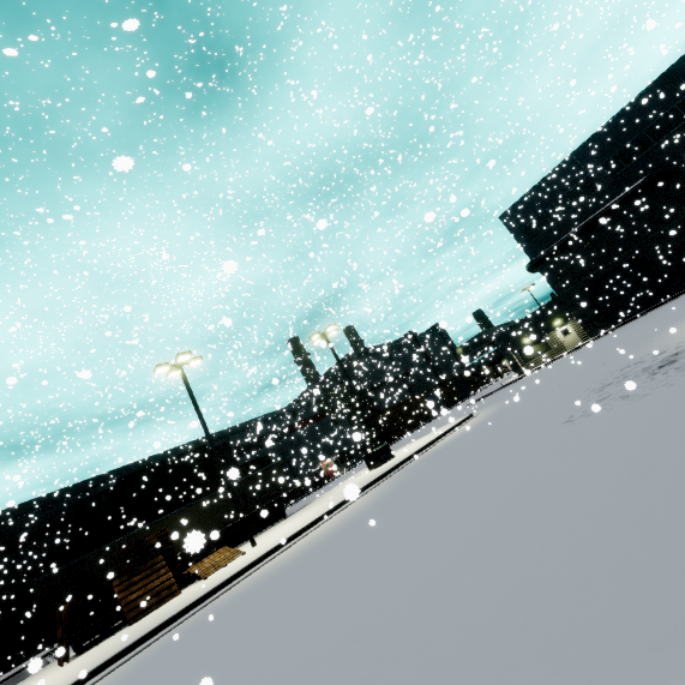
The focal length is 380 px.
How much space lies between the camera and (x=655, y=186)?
31.0 metres

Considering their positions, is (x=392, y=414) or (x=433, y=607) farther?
(x=392, y=414)

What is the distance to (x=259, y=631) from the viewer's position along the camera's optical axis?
21.1 feet

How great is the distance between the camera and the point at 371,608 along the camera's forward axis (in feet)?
15.9

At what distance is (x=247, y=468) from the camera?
109 ft

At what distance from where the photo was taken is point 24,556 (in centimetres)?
3059

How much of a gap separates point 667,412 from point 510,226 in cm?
3744

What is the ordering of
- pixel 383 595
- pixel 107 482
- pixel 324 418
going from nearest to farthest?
pixel 383 595 → pixel 107 482 → pixel 324 418

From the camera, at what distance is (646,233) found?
31.8 meters

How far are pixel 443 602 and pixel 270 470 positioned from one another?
26987mm

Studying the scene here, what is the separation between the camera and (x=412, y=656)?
11.2 feet

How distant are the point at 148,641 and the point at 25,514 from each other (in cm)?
3003

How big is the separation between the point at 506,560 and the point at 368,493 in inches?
507

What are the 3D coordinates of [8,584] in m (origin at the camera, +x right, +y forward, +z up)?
(-25.24, 29.34, -18.38)

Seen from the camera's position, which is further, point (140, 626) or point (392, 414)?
point (392, 414)

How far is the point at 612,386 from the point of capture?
33.4 feet

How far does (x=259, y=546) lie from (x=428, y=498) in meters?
10.7

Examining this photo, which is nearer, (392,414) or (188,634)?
(188,634)

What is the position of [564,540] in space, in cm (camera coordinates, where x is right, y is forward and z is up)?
(224, 389, -201)

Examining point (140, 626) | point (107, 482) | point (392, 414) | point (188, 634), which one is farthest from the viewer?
point (392, 414)

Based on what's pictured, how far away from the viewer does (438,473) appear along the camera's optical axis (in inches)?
468

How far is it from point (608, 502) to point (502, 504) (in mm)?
2010

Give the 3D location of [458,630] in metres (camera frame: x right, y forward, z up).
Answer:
(1.03, 3.43, -2.56)
